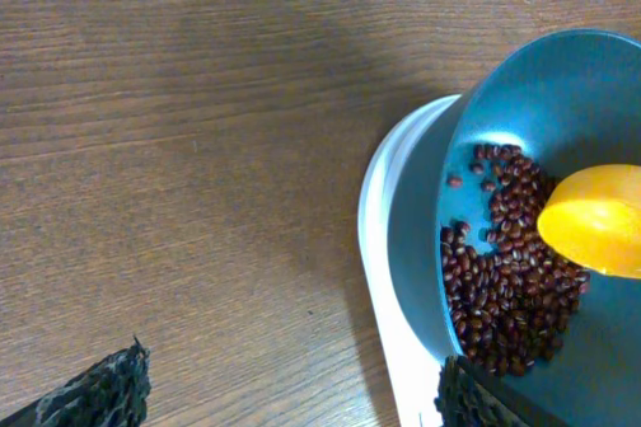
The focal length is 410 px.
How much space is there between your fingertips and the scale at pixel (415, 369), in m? Estimated at 0.152 m.
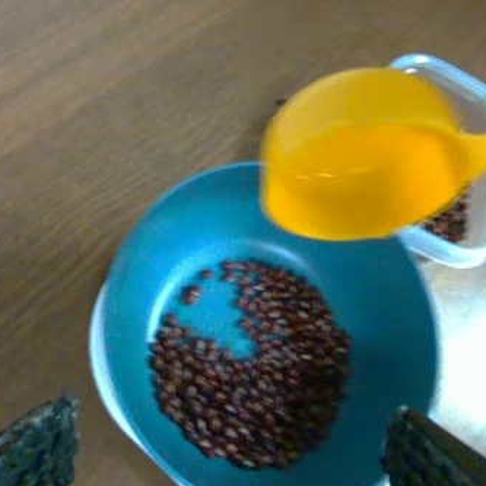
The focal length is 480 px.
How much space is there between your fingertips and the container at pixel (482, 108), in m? Estimated at 0.370 m.
